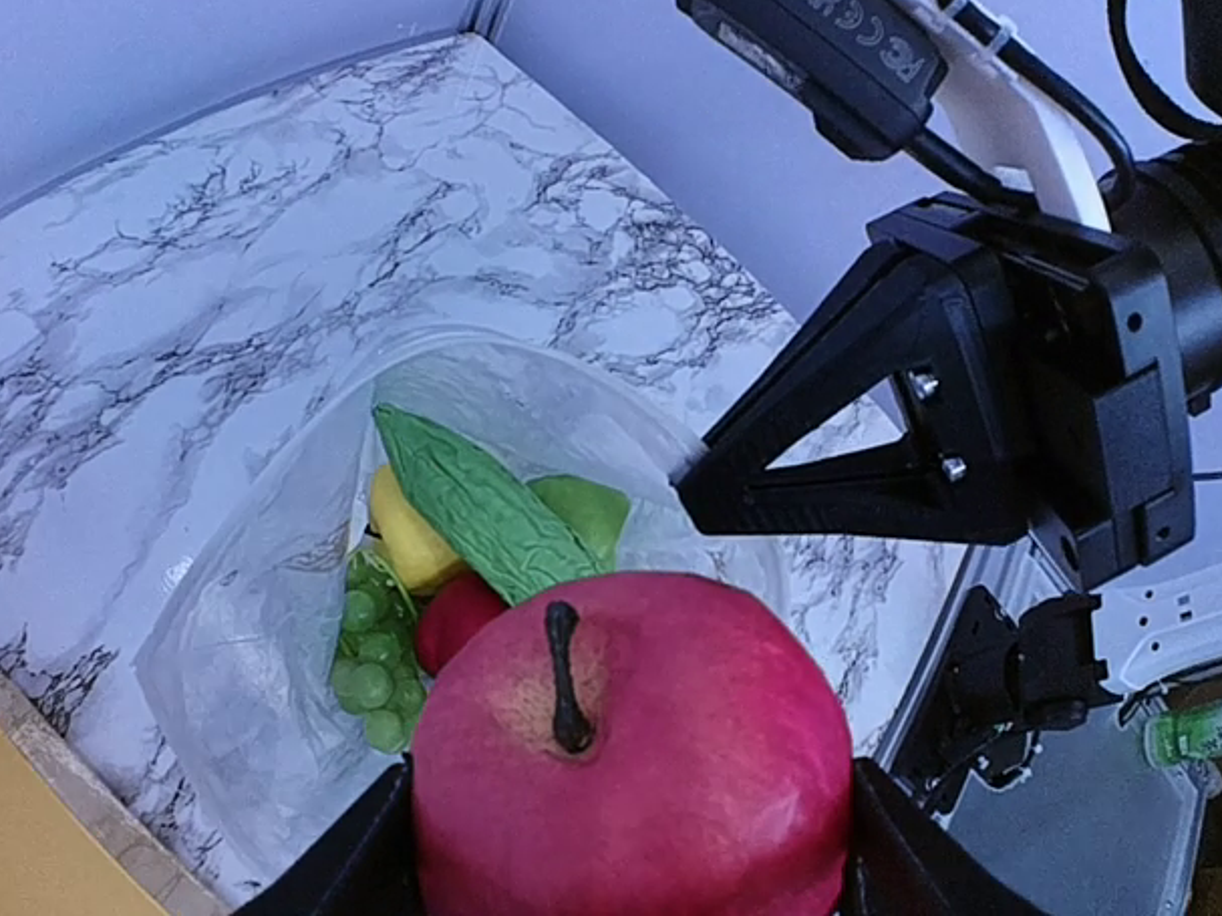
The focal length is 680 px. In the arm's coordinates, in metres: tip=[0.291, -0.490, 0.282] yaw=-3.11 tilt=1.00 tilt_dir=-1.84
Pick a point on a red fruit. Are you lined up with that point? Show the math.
Red fruit: pixel (699, 804)
Going straight down, the gripper lands at: (631, 800)
Offset right in the image ≈ -0.005 m (measured parallel to the ground, though from here the point appears right of the landing spot)
Offset up in the image ≈ 0.000 m
Image right, in the arm's axes = (cos(yaw), sin(yaw)) = (cos(-3.11), sin(-3.11)) = (-1.000, -0.032)
Image up, in the arm's axes = (-sin(yaw), cos(yaw)) = (0.032, -1.000)
Move = offset right × image right + offset up × image up = -0.005 × (-1.000, -0.032) + 0.000 × (0.032, -1.000) = (0.005, 0.000) m
Target = tip + move = (0.291, -0.490) + (0.005, 0.000) = (0.296, -0.490) m
Distance to move = √(0.005² + 0.000²) = 0.005 m
Lined up (within 0.02 m)? 0.005 < 0.02, so yes
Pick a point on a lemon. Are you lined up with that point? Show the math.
Lemon: pixel (421, 558)
Going straight down, the gripper lands at: (631, 800)
Offset right in the image ≈ -0.015 m
Offset up in the image ≈ 0.098 m
Image right, in the arm's axes = (cos(yaw), sin(yaw)) = (cos(-3.11), sin(-3.11)) = (-1.000, -0.032)
Image up, in the arm's axes = (-sin(yaw), cos(yaw)) = (0.032, -1.000)
Move = offset right × image right + offset up × image up = -0.015 × (-1.000, -0.032) + 0.098 × (0.032, -1.000) = (0.018, -0.098) m
Target = tip + move = (0.291, -0.490) + (0.018, -0.098) = (0.309, -0.588) m
Distance to move = √(0.018² + (-0.098)²) = 0.100 m
Lined up (within 0.02 m)? 0.100 ≥ 0.02, so no
